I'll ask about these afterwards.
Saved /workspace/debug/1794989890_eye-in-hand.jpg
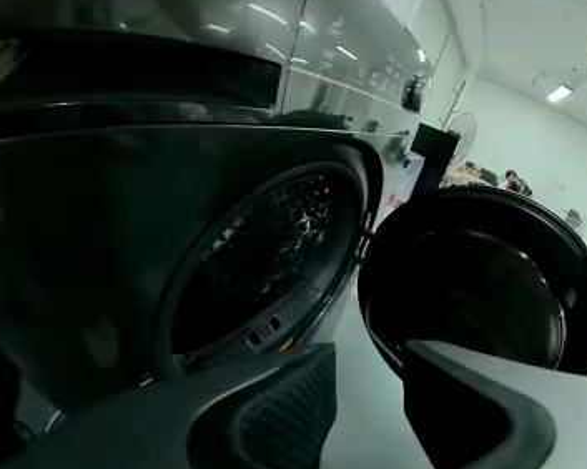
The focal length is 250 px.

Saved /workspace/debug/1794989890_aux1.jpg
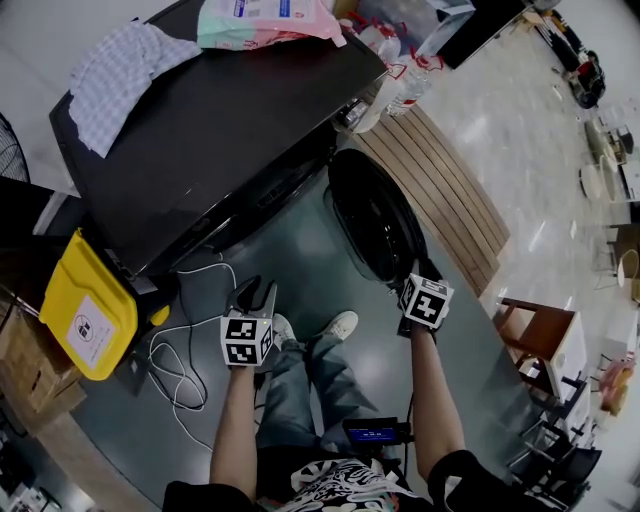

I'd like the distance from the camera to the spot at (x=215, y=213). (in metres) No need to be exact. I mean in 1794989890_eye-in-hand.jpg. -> Estimated at 0.2 m.
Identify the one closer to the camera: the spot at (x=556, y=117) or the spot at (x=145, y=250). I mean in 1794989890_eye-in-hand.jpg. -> The closer one is the spot at (x=145, y=250).
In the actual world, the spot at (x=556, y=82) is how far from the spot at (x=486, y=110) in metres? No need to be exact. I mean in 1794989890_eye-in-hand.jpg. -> 1.5 m
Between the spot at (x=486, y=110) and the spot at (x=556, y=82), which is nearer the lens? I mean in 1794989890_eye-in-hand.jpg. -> The spot at (x=556, y=82), it seems.
